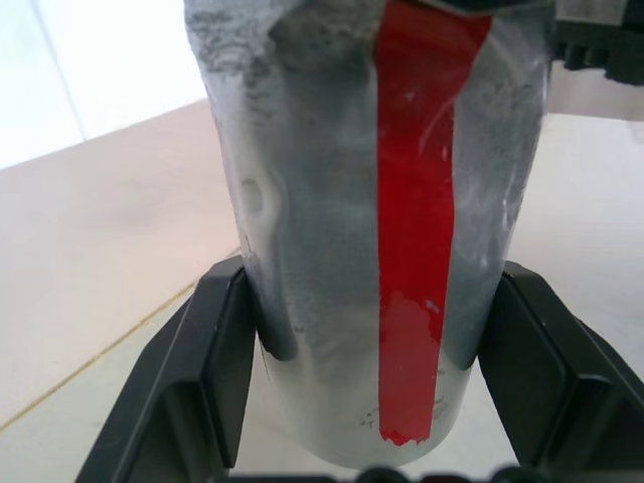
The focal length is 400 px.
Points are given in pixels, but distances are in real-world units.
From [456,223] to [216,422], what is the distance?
5.0 cm

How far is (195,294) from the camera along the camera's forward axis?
75mm

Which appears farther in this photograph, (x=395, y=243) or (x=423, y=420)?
(x=423, y=420)

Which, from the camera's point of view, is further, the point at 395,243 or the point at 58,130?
the point at 58,130

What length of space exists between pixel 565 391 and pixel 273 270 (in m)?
0.050

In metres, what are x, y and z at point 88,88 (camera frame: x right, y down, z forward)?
(-0.326, -0.214, 0.544)

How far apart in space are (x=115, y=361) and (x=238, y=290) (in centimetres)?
19.5

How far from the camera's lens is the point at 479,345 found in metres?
0.085

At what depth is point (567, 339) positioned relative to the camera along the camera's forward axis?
6.3 centimetres

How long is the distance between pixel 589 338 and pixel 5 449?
0.247m

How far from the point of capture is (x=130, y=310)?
0.267 m

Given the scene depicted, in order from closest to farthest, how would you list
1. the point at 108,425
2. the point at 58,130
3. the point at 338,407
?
the point at 108,425
the point at 338,407
the point at 58,130

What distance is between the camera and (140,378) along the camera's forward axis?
61 millimetres

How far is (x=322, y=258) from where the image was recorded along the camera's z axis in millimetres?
63

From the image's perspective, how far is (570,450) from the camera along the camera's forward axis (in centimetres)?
6.5

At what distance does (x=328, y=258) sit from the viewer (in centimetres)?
6.2

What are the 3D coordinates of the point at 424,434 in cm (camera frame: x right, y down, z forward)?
(2.2, 4.1, 8.4)

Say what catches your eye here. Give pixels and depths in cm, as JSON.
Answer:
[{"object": "jar", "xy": [368, 222], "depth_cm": 5.9}]
